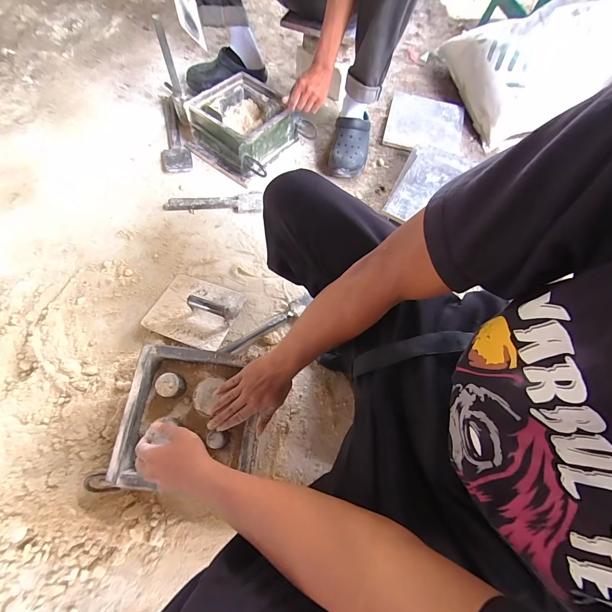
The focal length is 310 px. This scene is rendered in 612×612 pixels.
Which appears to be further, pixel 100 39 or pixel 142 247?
pixel 100 39

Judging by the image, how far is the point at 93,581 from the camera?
1.801 ft

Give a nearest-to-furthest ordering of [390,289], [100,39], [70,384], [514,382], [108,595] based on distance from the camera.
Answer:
1. [514,382]
2. [390,289]
3. [108,595]
4. [70,384]
5. [100,39]

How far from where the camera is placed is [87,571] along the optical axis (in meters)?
0.553

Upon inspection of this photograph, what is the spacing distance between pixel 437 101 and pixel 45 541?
1.536m

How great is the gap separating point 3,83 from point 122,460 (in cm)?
128.8

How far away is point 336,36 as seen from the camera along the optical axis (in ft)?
2.552

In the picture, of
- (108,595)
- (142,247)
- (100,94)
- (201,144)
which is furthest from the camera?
(100,94)

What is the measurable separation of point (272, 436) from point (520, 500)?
51.0cm

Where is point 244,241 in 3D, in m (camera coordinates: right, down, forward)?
(-0.169, -0.177, 0.842)

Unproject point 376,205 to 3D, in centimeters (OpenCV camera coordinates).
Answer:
(20.4, -29.3, 89.4)

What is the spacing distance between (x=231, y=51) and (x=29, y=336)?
963 millimetres

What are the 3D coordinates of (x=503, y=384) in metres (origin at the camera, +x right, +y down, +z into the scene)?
(0.156, 0.062, 0.243)

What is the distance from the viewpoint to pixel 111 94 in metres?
0.983

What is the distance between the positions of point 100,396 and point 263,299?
40.5 cm

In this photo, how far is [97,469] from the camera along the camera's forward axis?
583 millimetres

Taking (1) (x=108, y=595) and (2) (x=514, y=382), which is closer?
(2) (x=514, y=382)

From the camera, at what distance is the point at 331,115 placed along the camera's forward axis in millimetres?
1001

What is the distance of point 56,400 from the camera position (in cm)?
62.9

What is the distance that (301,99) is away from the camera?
0.764m

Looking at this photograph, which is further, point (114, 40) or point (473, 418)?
point (114, 40)

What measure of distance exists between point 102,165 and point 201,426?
32.09 inches

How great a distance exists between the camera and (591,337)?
0.189 m
